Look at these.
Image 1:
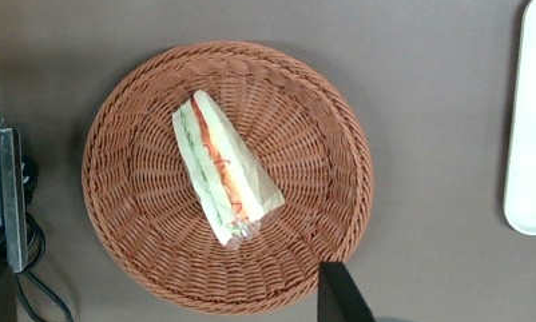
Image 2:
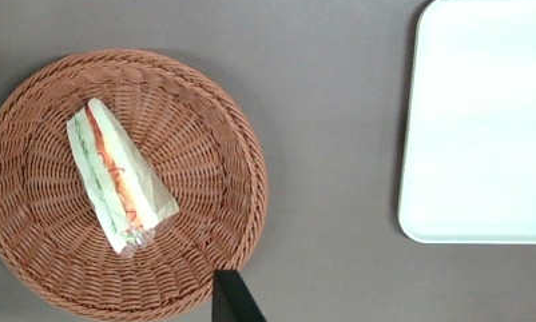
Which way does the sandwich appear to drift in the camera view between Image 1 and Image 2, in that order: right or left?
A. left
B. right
A.
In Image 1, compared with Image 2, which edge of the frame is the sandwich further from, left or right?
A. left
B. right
A.
